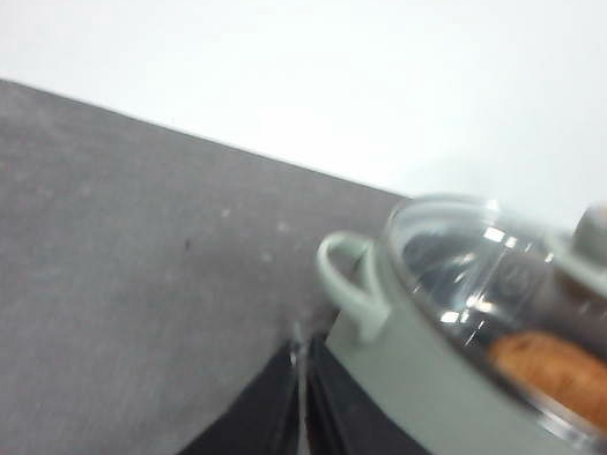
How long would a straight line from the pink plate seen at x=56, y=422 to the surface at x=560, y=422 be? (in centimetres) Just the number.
Not visible
Find an orange-brown potato. Give the pixel, then the depth in centimetres.
x=562, y=381, 32.7 centimeters
